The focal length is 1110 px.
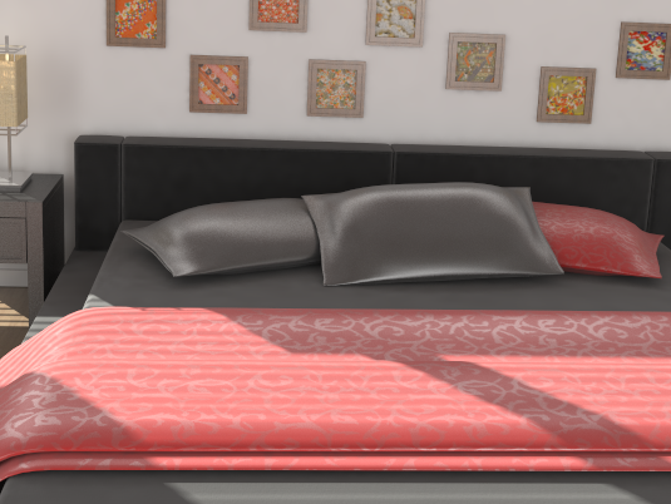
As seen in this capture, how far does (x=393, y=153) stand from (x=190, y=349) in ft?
4.77

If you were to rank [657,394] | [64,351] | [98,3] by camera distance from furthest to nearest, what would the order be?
[98,3], [64,351], [657,394]

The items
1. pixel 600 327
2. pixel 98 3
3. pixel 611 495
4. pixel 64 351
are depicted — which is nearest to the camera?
pixel 611 495

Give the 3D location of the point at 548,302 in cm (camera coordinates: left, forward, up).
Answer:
(-60, 311, -14)

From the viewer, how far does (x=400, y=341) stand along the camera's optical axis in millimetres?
2700

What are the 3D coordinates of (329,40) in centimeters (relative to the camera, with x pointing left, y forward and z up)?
(2, 385, 74)

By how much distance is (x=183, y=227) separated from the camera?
3.27 metres

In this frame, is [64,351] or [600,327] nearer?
[64,351]

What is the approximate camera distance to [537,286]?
3.25m

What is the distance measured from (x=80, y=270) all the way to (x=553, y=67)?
5.84ft

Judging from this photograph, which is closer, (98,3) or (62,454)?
(62,454)

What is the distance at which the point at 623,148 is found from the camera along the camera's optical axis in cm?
404

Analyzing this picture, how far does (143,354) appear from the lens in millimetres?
2558

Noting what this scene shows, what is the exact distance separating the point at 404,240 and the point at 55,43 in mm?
1453

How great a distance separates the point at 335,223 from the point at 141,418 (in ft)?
4.12

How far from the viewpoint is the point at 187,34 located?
12.5ft

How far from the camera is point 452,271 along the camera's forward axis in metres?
3.21

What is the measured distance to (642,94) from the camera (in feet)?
13.1

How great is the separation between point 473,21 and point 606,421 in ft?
6.50

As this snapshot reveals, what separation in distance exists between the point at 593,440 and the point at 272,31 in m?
2.11

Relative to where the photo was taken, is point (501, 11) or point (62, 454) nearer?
point (62, 454)

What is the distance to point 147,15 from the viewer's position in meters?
3.78

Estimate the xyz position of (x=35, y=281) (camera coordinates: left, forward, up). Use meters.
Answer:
(0.95, 3.56, -0.09)
